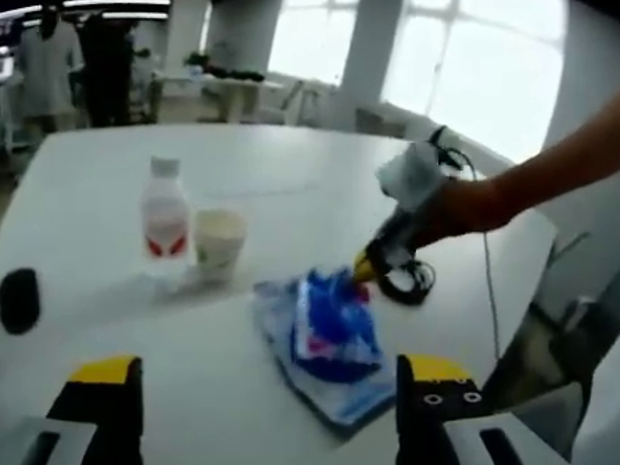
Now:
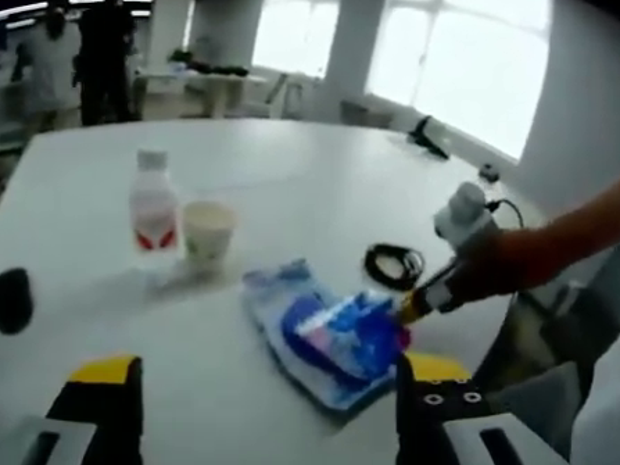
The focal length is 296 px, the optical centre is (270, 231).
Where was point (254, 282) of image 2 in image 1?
[265, 292]
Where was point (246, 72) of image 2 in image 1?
[262, 78]
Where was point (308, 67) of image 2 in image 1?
[324, 74]
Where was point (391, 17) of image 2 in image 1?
[408, 25]
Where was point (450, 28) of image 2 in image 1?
[466, 37]
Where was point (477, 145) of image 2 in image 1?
[491, 156]
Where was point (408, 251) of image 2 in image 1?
[419, 264]
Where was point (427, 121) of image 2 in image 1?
[442, 131]
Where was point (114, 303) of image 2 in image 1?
[122, 307]
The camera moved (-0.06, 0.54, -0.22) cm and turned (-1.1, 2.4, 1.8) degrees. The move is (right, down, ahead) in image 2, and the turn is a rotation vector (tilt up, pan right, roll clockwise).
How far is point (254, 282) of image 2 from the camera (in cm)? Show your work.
Same point in image 1: (265, 292)
Lens distortion: small
Without the rotation = (265, 292) rotated by (1.1, -2.4, -1.8) degrees = (254, 287)
Shift in y = 287 - 282 = 5 px, too small to triangulate
Estimated depth ~ 37.1 cm
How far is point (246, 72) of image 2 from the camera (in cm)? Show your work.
Same point in image 1: (262, 78)
Lens distortion: too large to triangulate
Estimated depth ~ 344.4 cm
